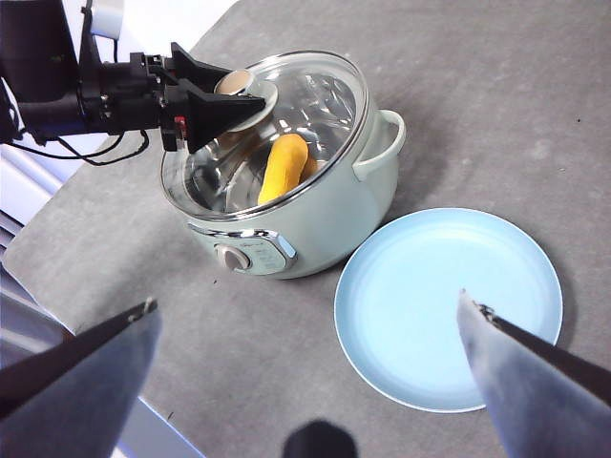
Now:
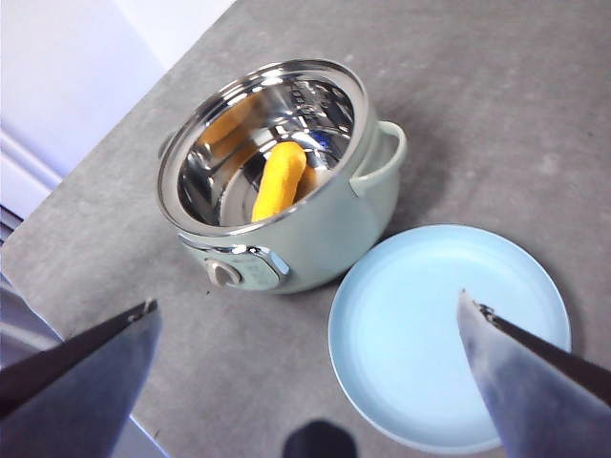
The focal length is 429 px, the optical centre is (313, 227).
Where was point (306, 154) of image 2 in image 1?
[308, 145]
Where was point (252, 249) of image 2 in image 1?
[260, 233]
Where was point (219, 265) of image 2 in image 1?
[228, 250]
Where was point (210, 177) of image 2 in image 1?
[217, 168]
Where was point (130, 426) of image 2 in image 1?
[143, 410]
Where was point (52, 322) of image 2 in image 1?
[61, 317]
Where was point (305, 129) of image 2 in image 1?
[307, 122]
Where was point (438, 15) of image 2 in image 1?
[431, 14]
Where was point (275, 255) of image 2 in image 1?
[282, 238]
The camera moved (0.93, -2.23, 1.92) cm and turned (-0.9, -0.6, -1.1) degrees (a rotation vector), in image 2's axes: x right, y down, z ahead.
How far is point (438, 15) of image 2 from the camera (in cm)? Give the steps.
Same point in image 1: (431, 14)
Lens distortion: small
Without the rotation = (431, 14) rotated by (0.9, 0.6, 1.1) degrees = (441, 7)
Parallax in y = 7 - 15 = -8 px, too small to triangulate
Estimated depth ≈ 66.3 cm
